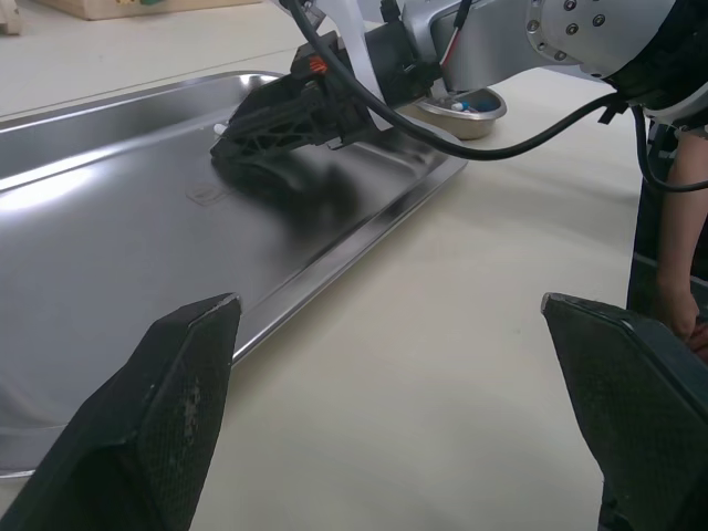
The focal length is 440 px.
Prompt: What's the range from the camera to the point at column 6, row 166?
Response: 23.1 centimeters

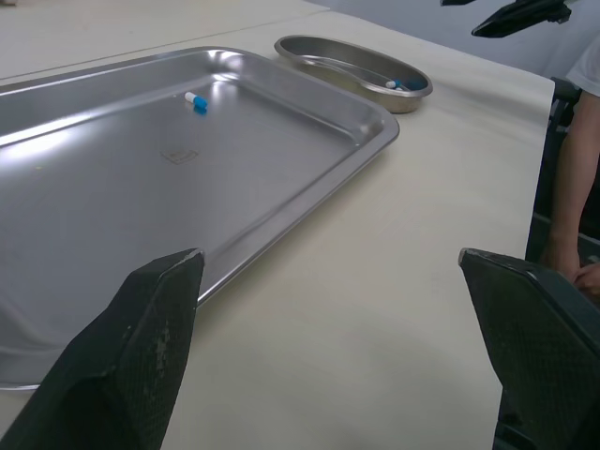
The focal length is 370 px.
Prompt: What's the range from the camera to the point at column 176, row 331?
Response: 7.8 centimeters

